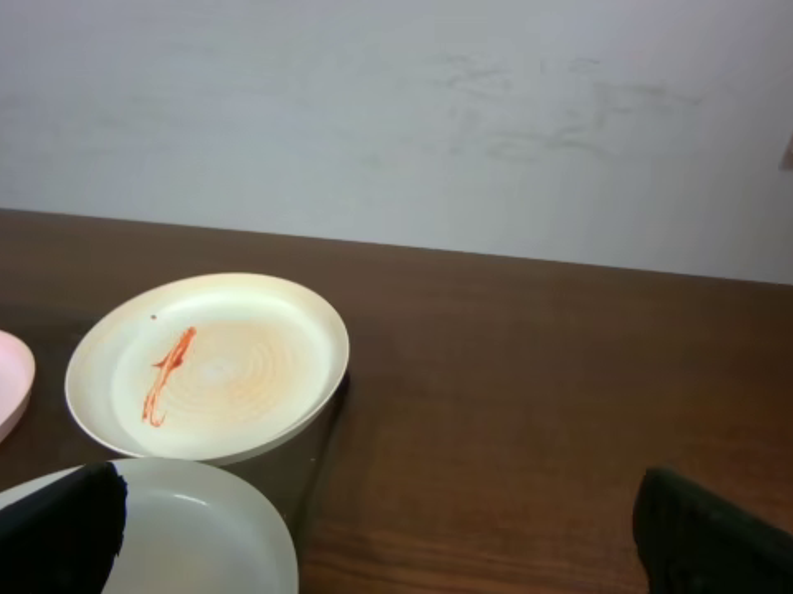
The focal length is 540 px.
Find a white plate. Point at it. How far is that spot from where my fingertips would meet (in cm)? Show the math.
Where the fingertips would meet: pixel (375, 491), depth ~ 9.5 cm
White plate: pixel (207, 370), depth ~ 38.8 cm
Ahead = object depth - fingertip depth = 38.8 - 9.5 = 29.3 cm
Right of the fingertips ~ -12.3 cm
Down from the fingertips ~ 2.0 cm
Distance = sqrt(ahead**2 + right**2 + down**2) = sqrt(29.3**2 + (-12.3)**2 + 2.0**2) = 31.8 cm
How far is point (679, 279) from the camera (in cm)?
57.8
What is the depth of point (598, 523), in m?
0.30
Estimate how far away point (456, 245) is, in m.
0.62
